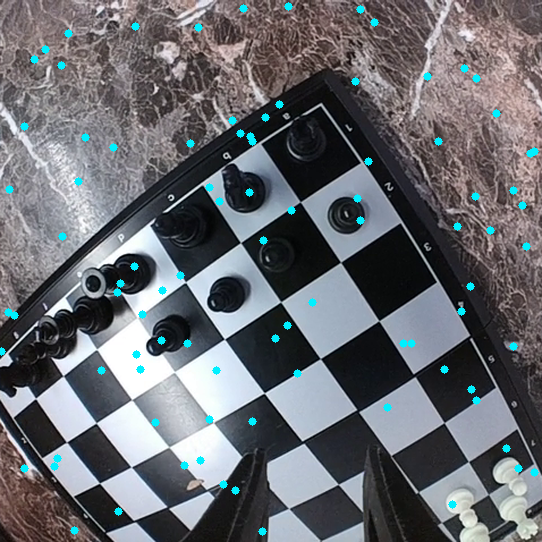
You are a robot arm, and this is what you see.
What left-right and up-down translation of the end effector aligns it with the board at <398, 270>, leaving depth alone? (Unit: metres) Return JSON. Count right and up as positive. {"right_m": 0.036, "up_m": 0.015}
